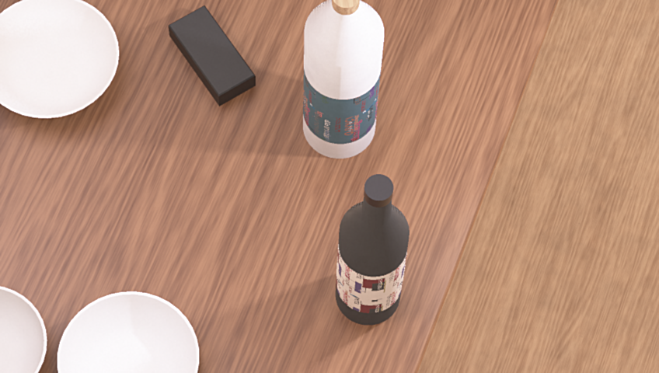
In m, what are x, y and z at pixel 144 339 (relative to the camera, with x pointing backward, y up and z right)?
(-2.172, -0.176, -0.213)

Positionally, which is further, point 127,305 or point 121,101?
point 121,101

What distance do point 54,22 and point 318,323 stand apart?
50.7cm

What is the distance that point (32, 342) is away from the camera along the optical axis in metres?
2.156

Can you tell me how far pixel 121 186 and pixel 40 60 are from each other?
0.199m

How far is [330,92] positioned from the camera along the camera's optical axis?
83.76 inches

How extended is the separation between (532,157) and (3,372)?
4.186 ft

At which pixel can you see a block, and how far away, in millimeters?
(211, 55), 2300 millimeters

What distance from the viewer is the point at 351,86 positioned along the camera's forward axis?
2.111m

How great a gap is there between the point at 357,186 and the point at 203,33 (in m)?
0.270

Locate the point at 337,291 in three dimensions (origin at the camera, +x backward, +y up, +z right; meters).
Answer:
(-2.162, -0.120, 0.009)

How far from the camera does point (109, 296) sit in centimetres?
215.0

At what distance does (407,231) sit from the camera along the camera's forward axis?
6.664 ft

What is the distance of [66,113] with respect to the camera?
7.378ft

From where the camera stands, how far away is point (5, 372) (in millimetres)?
2153

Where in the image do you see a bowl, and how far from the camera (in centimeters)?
(54, 57), 232.4 centimeters

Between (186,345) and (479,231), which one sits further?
(479,231)

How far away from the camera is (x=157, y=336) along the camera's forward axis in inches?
85.42
